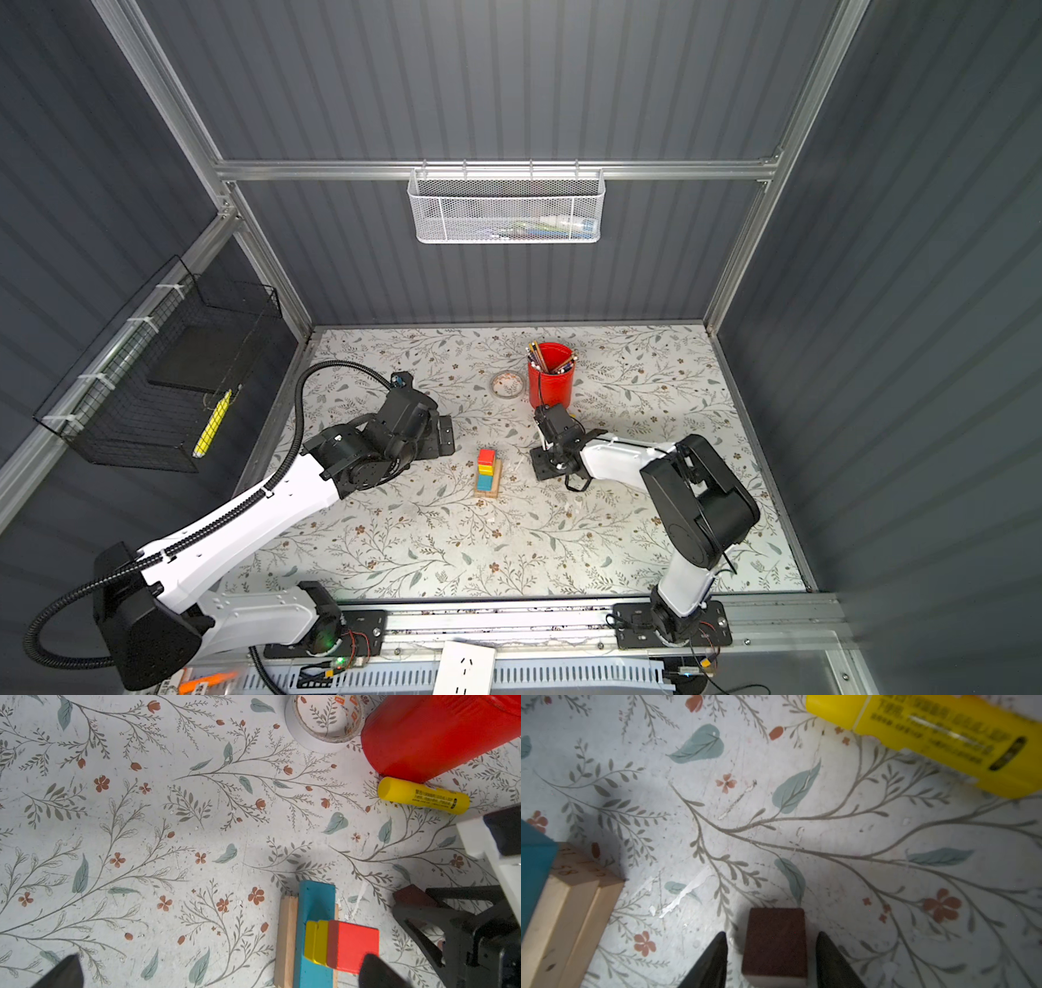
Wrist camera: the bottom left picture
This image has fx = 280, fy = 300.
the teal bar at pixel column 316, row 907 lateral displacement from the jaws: 3in right.
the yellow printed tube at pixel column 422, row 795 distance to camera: 12in.
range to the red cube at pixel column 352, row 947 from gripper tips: 5in.
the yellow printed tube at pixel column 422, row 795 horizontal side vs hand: Right.
